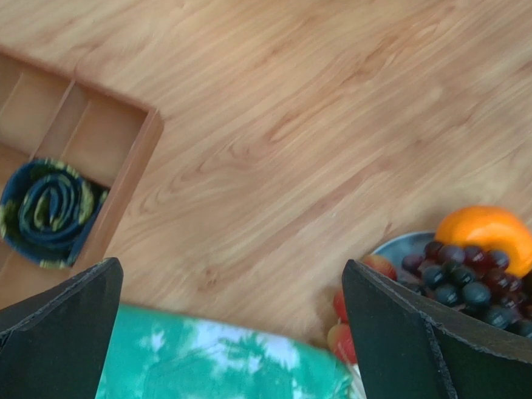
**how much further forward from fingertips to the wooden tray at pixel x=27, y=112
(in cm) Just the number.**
27.9

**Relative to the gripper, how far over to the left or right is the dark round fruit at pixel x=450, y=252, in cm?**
right 18.3

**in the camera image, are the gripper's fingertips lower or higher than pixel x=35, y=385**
higher

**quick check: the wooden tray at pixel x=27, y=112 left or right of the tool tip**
left

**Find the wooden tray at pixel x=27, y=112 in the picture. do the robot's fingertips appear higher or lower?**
lower

